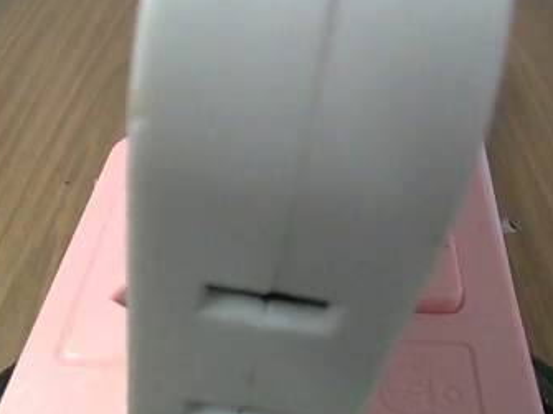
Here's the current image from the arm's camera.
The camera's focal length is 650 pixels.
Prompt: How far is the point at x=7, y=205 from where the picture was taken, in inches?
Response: Approximately 8.9 in.

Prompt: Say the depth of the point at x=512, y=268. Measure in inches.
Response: Approximately 7.9 in.

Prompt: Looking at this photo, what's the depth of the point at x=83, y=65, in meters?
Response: Approximately 0.297 m.

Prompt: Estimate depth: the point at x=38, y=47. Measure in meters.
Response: Approximately 0.310 m.

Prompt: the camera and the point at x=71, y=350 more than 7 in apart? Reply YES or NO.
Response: NO.

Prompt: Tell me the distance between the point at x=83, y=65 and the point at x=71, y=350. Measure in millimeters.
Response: Approximately 249 mm.

